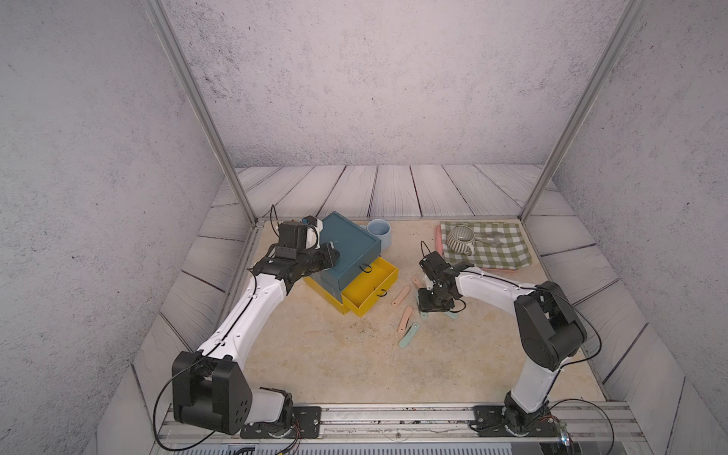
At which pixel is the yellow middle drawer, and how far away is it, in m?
(371, 288), 0.850 m
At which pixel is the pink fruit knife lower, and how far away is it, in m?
(407, 313), 0.941 m
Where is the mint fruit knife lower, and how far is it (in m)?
(416, 326), 0.915 m
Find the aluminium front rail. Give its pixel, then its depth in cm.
(455, 425), 74.8 cm
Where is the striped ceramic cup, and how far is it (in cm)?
(461, 238), 114.2 cm
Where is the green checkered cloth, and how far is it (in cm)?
(499, 244), 111.2 cm
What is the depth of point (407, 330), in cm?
90.6
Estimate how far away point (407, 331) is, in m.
0.903
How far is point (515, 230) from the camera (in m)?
1.158
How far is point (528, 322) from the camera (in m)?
0.484
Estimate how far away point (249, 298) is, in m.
0.508
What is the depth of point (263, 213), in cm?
125.9
